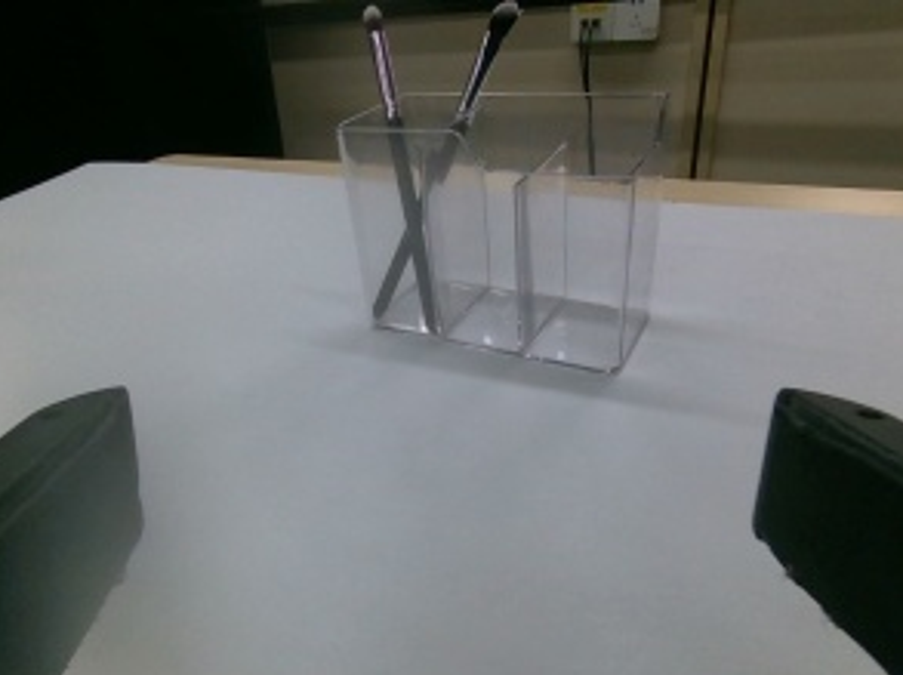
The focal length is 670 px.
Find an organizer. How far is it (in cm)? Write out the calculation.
Location: (503, 204)
Edge pixels: (355, 232), (654, 232)
Apparent size = 654 − 355 = 299 px
True size ≈ 13.0 cm
Depth = focal length × true size ÷ apparent size = 670 × 13.0 ÷ 299 = 29.1 cm
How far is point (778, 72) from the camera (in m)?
1.264
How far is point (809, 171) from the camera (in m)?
1.322
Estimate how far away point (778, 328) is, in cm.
29.5
